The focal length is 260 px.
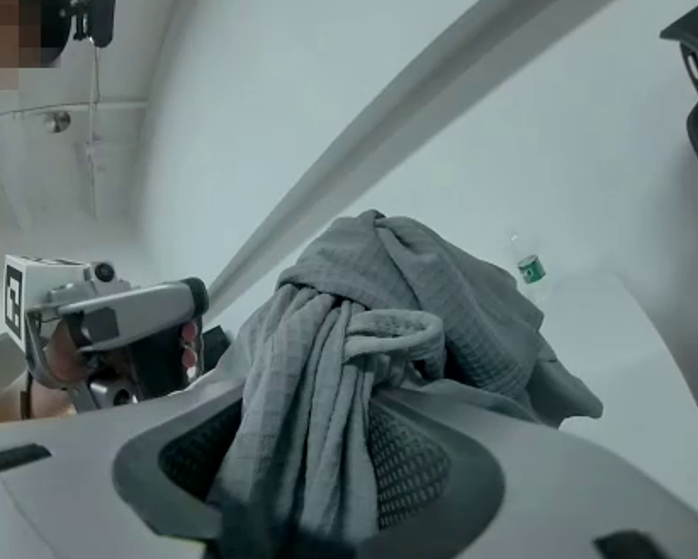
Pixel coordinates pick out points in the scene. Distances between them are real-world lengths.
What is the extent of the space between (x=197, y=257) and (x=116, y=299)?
178.1cm

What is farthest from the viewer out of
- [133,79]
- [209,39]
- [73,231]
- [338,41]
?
[73,231]

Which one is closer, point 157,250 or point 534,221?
point 534,221

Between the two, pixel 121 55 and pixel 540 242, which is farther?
pixel 121 55

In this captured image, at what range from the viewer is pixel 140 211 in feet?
7.150

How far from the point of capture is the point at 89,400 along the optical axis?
0.126 metres

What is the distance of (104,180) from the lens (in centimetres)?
185.6

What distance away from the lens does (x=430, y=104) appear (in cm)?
70.5

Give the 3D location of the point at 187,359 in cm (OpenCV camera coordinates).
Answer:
(-11.8, 6.2, 16.5)

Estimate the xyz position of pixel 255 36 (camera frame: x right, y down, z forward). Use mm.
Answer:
(-346, -989, 741)

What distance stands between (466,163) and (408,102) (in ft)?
0.894

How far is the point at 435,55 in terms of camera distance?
560mm

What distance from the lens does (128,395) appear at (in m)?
0.150

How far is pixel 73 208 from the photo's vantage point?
2.009 meters

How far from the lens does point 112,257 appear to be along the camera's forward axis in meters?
2.271

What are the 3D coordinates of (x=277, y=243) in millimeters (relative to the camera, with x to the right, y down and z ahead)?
(-379, -190, 1321)

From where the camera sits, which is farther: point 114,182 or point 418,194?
point 114,182

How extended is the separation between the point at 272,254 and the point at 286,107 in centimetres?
78.1

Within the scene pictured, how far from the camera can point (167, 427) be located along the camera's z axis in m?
0.059

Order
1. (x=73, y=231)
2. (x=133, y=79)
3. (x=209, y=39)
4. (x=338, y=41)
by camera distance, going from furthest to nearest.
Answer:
(x=73, y=231), (x=133, y=79), (x=209, y=39), (x=338, y=41)

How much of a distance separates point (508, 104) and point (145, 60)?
2.275 metres

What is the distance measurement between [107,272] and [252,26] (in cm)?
120.2

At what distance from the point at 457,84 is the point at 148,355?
93.9cm
